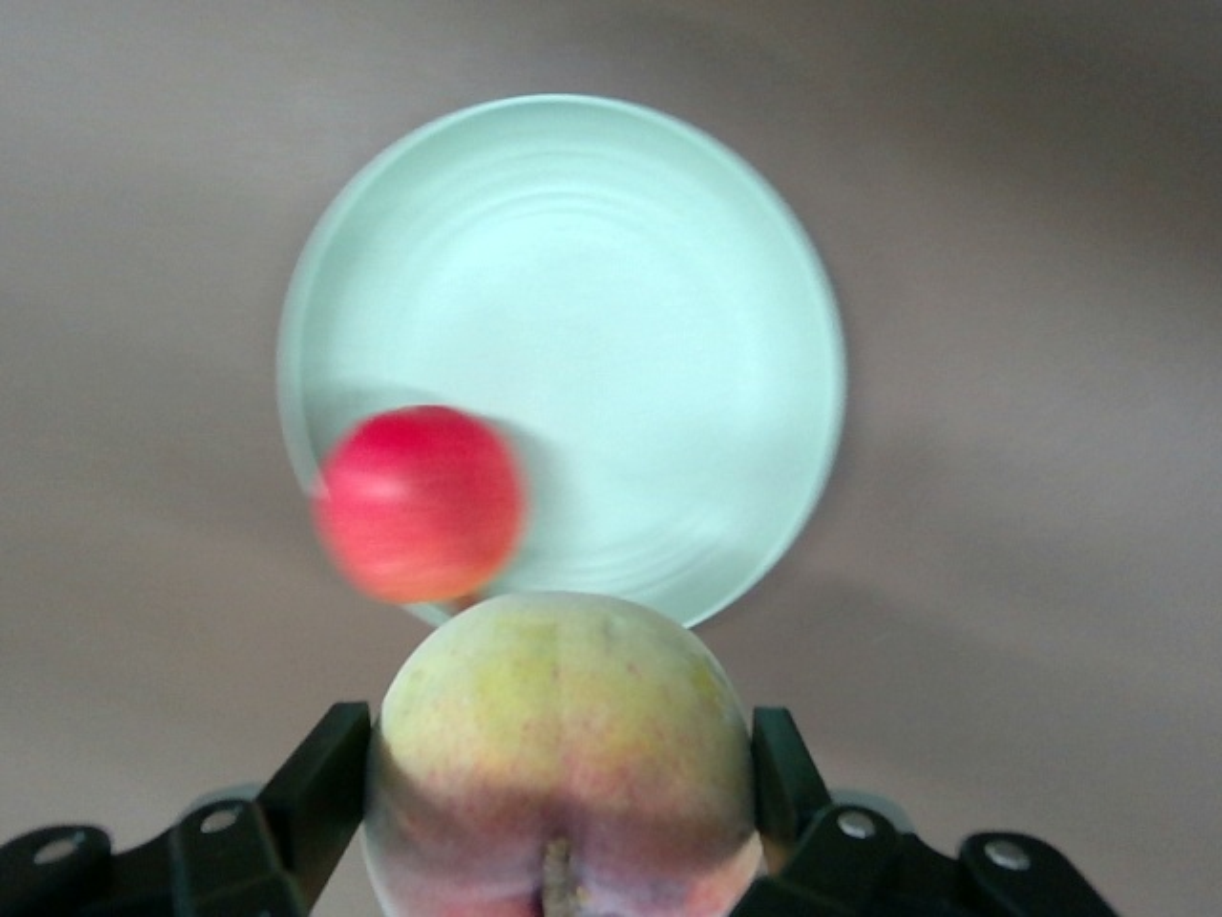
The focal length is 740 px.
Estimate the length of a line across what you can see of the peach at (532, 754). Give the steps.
True size ~ 7.1 cm
Edge pixels: (371, 754), (749, 754)
Size in pixels = 749 - 371 = 378 px
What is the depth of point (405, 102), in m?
0.315
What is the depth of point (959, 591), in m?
0.333
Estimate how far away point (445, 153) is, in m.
0.302
